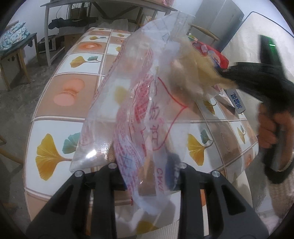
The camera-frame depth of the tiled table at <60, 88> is fourteen centimetres.
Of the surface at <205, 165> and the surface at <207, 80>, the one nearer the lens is the surface at <205, 165>.
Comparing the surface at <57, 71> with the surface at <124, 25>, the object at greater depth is the surface at <124, 25>.
